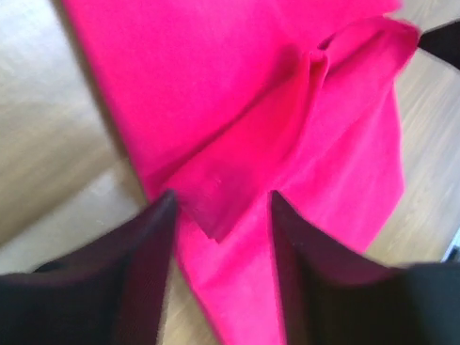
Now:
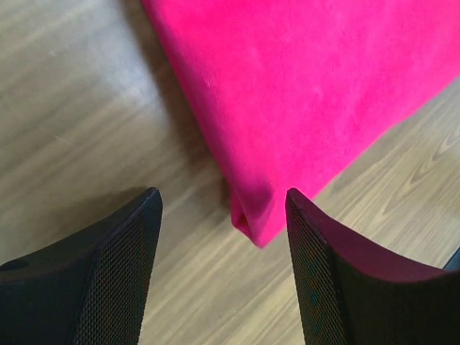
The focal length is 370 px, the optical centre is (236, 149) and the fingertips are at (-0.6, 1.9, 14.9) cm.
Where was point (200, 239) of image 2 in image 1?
out of view
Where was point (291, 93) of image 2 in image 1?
[270, 299]
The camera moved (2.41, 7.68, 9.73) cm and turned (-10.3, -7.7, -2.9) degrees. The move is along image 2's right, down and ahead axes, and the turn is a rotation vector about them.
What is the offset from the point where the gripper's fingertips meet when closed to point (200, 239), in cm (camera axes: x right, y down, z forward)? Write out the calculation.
Same point in image 1: out of view, so can't triangulate
Depth ≈ 17.6 cm
Right of the camera = (x − centre x) × depth / focal length = (200 − 236) × 17.6 / 370 = -1.7 cm
Down from the camera = (y − centre y) × depth / focal length = (239 − 149) × 17.6 / 370 = 4.3 cm
Offset = (right, down, depth) − fingertips = (-1.7, 4.3, 17.6) − (-0.6, 1.9, 14.9) = (-1.1, 2.4, 2.7) cm
Would the fingertips close on that exact spot? no
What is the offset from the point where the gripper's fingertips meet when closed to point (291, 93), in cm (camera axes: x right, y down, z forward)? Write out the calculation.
Same point in image 1: (270, 299)
Lens distortion: small
With the camera's turn undone = (270, 299) rotated by (10.3, 7.7, 2.9) degrees = (312, 231)
Disparity in y = 231 − 93 = 138 px
Pixels from centre = 231 − 149 = 82 px
Depth = (focal length × move down − pixels from centre × move ahead) / disparity = (370 × 7.68 − 82 × 9.73) / 138 = (2841.6 − 797.86) / 138 = 2043.74 / 138 = 14.8 cm
Right of the camera = (x − centre x) × depth / focal length = (291 − 236) × 14.8 / 370 = 2.2 cm
Down from the camera = (y − centre y) × depth / focal length = (93 − 149) × 14.8 / 370 = -2.2 cm
Offset = (right, down, depth) − fingertips = (2.2, -2.2, 14.8) − (-0.6, 1.9, 14.9) = (2.8, -4.1, -0.1) cm
Would the fingertips close on that exact spot? no
